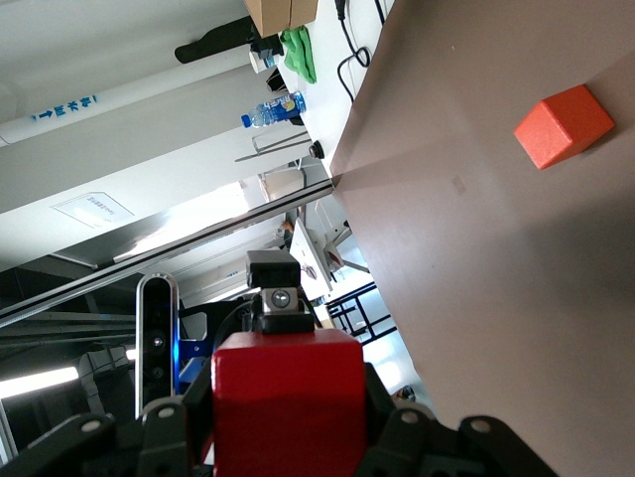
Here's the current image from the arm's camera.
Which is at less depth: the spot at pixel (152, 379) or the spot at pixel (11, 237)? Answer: The spot at pixel (152, 379), I think.
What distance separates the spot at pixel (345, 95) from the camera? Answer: Somewhere near 897 millimetres.
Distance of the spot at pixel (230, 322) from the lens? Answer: 333 millimetres, roughly.
